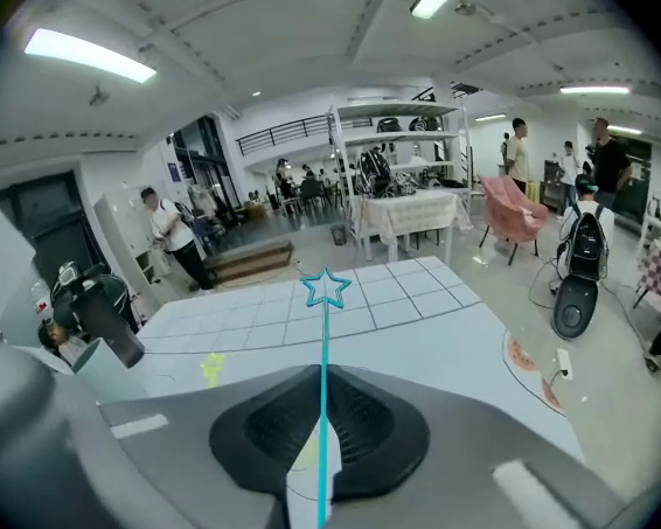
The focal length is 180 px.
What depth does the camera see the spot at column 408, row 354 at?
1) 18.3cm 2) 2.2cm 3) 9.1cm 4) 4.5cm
1)
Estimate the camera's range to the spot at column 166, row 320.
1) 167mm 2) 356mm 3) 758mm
2)
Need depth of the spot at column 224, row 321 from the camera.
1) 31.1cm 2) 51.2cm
1)
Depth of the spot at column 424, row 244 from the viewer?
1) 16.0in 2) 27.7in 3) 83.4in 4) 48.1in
3)
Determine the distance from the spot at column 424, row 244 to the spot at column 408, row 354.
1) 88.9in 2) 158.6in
1)
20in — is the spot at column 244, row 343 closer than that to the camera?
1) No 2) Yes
2)
